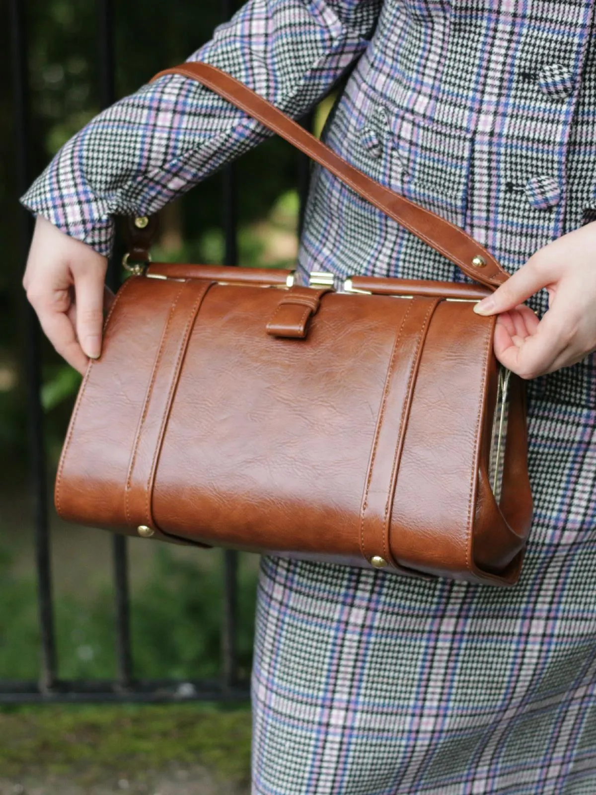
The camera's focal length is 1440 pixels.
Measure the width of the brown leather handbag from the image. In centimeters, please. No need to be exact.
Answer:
about 30 cm
